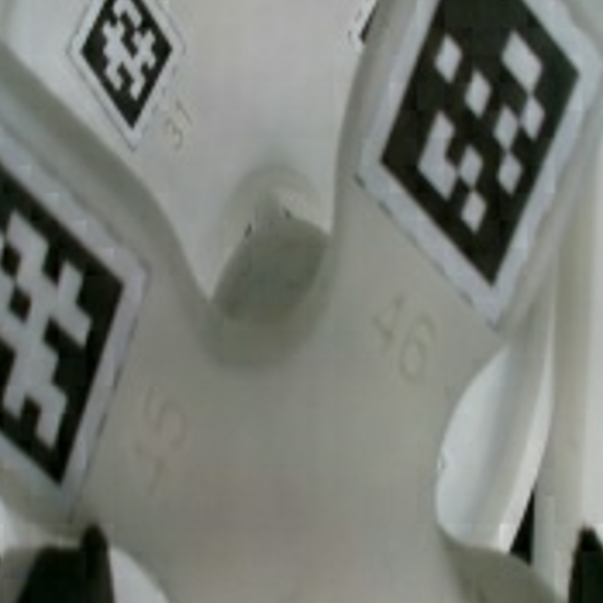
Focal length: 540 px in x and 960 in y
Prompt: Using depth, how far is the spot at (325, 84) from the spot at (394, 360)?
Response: about 0.112 m

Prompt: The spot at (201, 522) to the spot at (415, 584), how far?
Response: about 0.033 m

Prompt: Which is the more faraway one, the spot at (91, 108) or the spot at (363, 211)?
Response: the spot at (91, 108)

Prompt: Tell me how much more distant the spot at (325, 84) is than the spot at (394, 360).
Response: about 0.103 m

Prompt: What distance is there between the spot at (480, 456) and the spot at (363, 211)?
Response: about 0.144 m

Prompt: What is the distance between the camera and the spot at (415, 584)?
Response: about 0.084 m

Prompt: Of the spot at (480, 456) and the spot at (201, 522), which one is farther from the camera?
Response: the spot at (480, 456)

